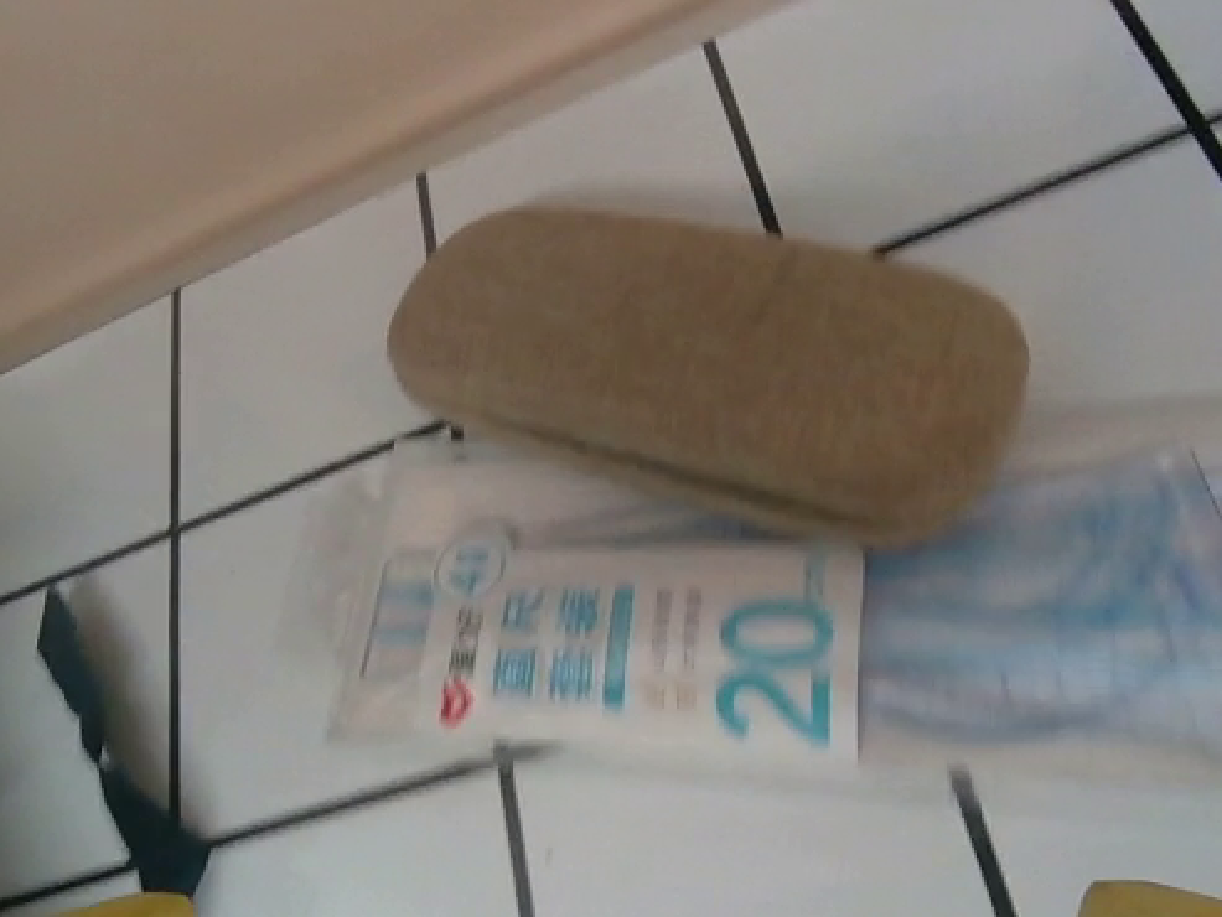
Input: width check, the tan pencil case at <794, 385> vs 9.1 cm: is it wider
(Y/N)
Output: N
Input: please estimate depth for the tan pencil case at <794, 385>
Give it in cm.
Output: 20.0 cm or so.
